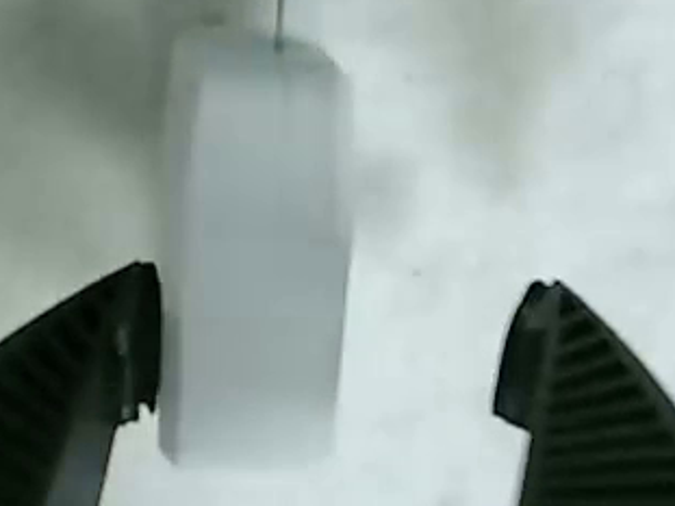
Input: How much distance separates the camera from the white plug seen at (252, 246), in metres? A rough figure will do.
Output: 0.12 m.
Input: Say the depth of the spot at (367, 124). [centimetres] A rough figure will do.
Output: 13 cm.
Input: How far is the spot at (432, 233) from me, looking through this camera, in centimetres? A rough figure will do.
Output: 14 cm.
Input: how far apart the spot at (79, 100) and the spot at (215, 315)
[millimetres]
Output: 35 mm.
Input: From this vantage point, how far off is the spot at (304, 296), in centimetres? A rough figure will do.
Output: 12 cm.
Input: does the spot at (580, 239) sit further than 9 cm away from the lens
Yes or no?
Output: Yes.
